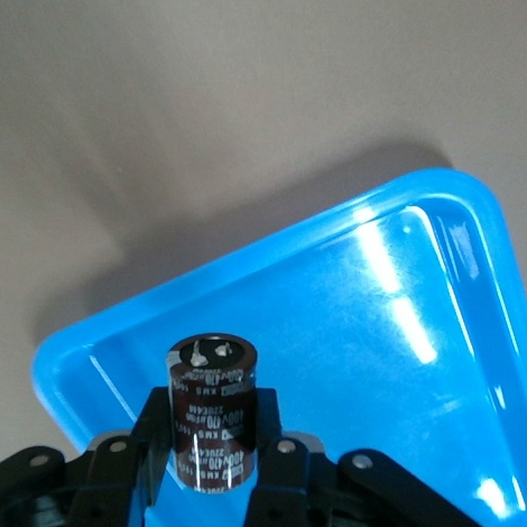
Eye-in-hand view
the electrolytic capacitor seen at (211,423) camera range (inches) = 5.3
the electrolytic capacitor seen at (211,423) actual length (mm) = 52
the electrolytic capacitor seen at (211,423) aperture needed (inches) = 1.1
